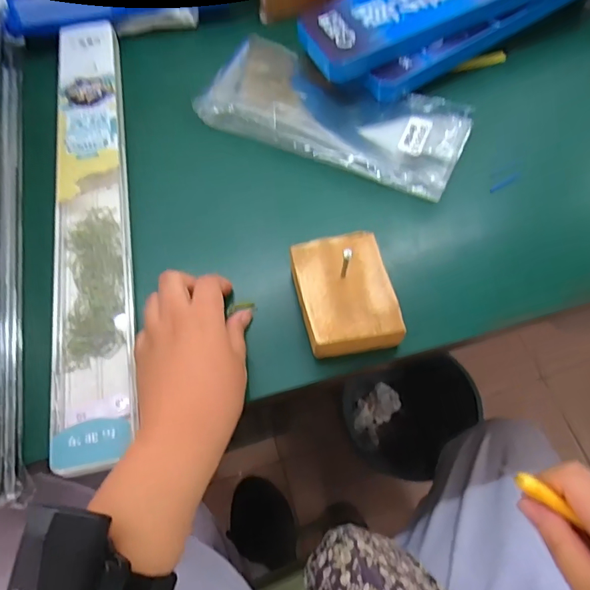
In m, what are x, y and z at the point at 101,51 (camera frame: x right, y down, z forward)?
(-0.199, -0.251, 0.480)

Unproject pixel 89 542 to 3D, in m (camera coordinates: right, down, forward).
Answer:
(-0.098, 0.117, 0.222)

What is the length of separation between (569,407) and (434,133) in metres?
1.09

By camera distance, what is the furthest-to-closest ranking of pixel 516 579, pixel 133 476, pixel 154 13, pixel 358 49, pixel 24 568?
pixel 154 13 → pixel 358 49 → pixel 516 579 → pixel 133 476 → pixel 24 568

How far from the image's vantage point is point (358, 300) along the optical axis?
34.5 centimetres

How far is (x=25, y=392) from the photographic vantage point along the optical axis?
34.8cm

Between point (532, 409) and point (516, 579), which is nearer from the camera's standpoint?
point (516, 579)

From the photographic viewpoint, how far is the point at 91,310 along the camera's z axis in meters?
0.37

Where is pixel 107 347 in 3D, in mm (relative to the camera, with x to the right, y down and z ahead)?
(-145, 40, 359)

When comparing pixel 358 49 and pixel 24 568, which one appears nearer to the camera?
pixel 24 568

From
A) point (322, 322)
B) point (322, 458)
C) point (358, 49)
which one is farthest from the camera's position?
point (322, 458)

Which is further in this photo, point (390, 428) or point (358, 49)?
point (390, 428)

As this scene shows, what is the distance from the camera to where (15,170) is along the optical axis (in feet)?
1.40

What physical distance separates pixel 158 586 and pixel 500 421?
472mm

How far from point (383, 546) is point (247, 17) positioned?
0.57m

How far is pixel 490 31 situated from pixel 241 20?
27.4 centimetres

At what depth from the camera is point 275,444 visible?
3.280 ft

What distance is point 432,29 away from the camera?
453 millimetres

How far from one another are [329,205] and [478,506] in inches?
12.99

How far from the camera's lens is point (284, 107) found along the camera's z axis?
437 mm

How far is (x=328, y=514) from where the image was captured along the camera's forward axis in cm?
91.6

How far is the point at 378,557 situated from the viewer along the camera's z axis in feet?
1.20

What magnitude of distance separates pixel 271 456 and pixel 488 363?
53.2 centimetres
